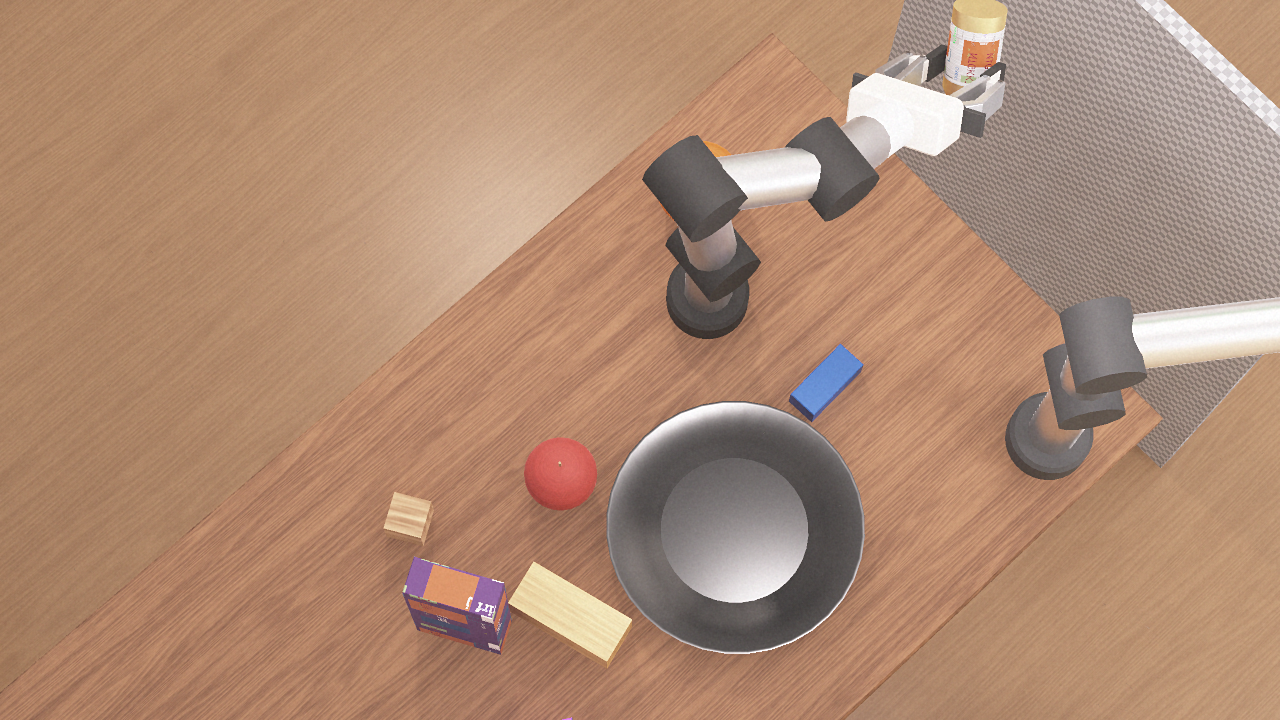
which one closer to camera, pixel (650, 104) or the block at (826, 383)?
block at (826, 383)
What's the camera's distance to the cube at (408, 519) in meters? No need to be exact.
2.2
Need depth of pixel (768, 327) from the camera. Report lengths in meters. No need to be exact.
2.3
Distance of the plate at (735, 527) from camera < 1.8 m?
no
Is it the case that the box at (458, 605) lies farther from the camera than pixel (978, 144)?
no
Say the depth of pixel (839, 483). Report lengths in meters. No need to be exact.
2.3
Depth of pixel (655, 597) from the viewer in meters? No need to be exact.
2.2
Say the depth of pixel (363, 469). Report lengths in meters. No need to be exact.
2.3
